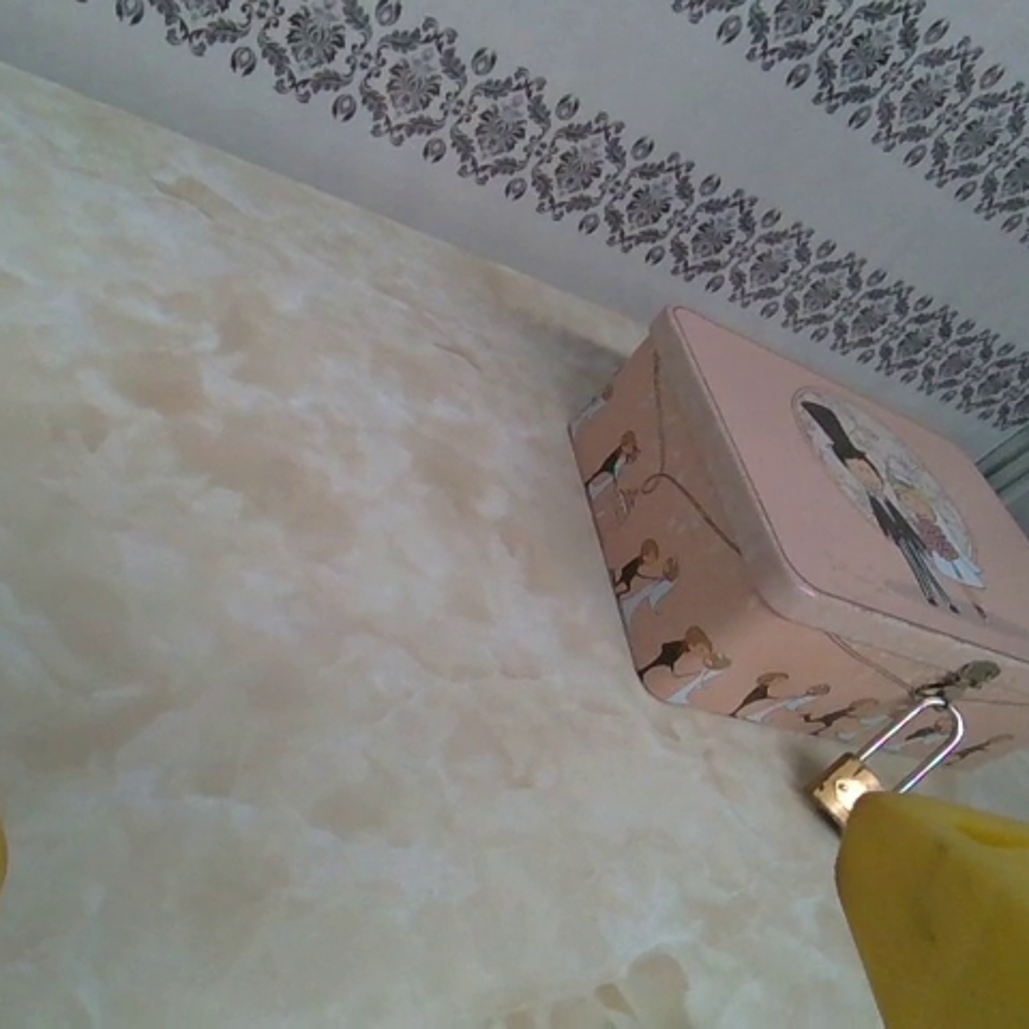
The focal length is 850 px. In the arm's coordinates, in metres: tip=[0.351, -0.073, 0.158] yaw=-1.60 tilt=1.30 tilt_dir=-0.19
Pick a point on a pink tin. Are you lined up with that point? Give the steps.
Pink tin: at (815, 534)
Going straight down, the gripper lands: below the image
Error right in the image ≈ 0.207 m
Error up in the image ≈ 0.193 m
Image right, in the arm's axes = (cos(yaw), sin(yaw)) = (cos(-1.60), sin(-1.60)) = (-0.029, -1.000)
Image up, in the arm's axes = (-sin(yaw), cos(yaw)) = (1.000, -0.029)
Move = error right × image right + error up × image up = 0.207 × (-0.029, -1.000) + 0.193 × (1.000, -0.029) = (0.187, -0.213) m
Target = tip + move = (0.351, -0.073) + (0.187, -0.213) = (0.538, -0.286) m
Length of the move = √(0.187² + (-0.213)²) = 0.283 m
Lined up (within 0.02 m)? 0.283 ≥ 0.02, so no
